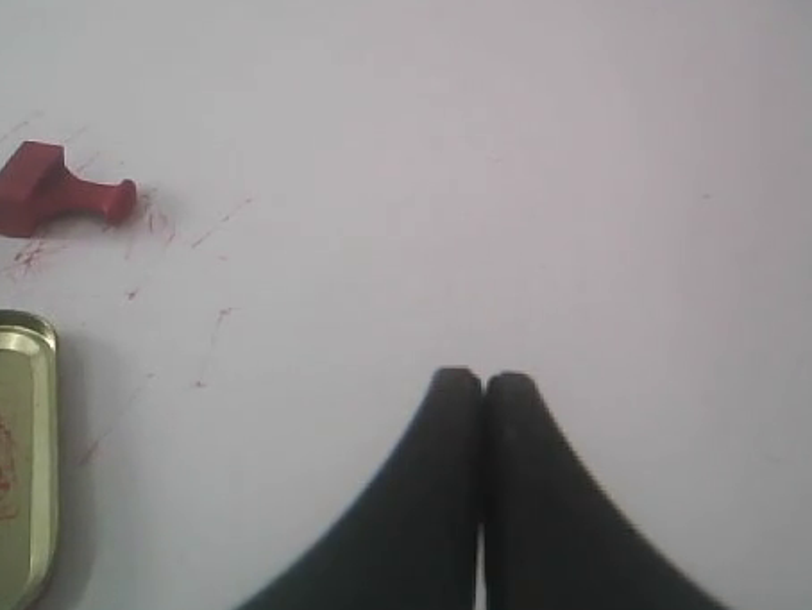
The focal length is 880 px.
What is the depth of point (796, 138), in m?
0.48
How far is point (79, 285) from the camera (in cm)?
37.9
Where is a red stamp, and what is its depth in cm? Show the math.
Pixel: (50, 194)
Opposite edges: (52, 145), (63, 219)
Size in the image = sqrt((63 - 52)**2 + (219 - 145)**2) = 75 px
Real size ~ 3.5 cm
Depth = focal length * real size / size in the image = 880 * 3.5 / 75 = 41.1 cm
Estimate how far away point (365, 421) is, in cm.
32.5
